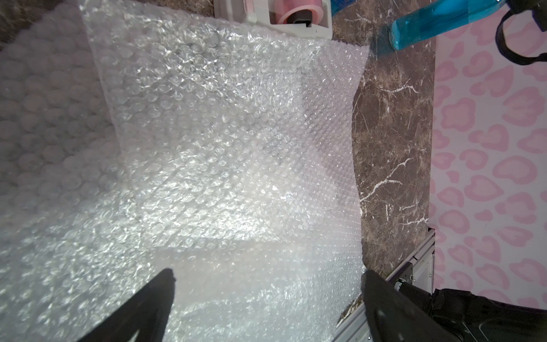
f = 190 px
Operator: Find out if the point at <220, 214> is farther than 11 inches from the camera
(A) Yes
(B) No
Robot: (B)
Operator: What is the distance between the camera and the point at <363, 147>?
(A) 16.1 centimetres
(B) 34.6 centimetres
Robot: (B)
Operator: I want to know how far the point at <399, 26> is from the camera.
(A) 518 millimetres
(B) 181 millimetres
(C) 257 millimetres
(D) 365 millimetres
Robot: (D)
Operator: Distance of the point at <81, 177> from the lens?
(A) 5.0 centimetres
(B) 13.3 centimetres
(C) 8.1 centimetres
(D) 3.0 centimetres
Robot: (B)
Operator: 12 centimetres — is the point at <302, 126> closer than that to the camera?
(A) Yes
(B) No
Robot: (B)
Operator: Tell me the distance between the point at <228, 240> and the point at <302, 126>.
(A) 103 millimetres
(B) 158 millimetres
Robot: (B)
